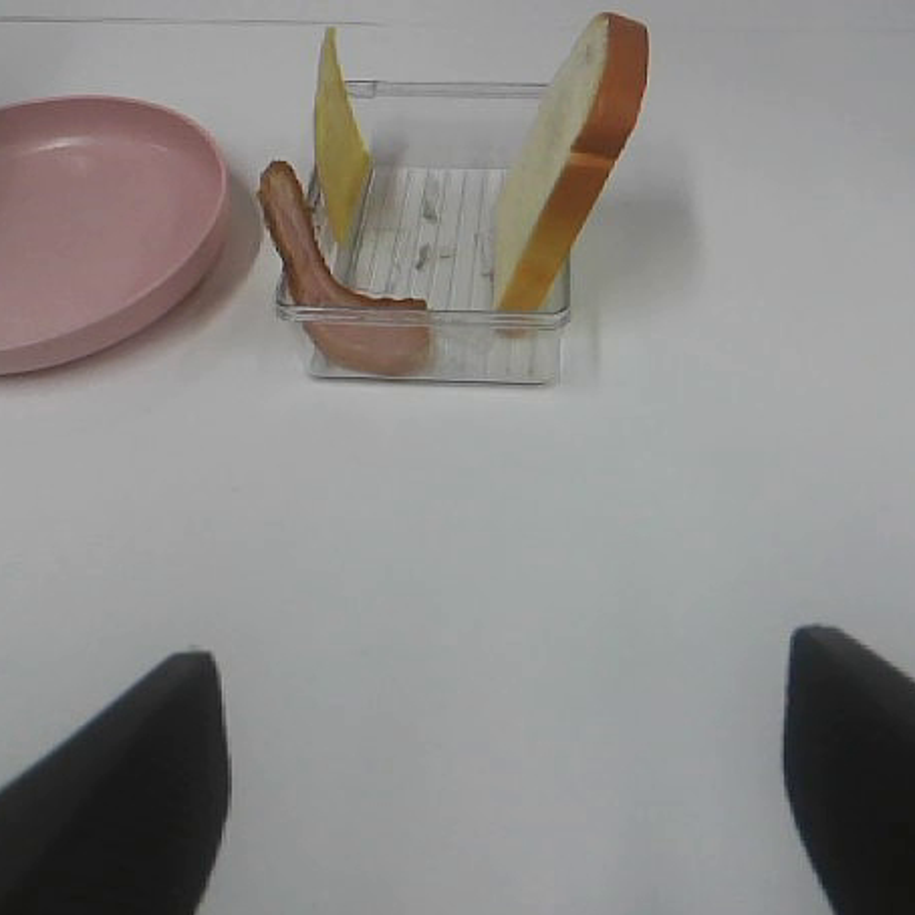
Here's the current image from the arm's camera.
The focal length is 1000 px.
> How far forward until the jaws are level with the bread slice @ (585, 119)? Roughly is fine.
about 33 cm
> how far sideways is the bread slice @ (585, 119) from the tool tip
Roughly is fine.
right: 5 cm
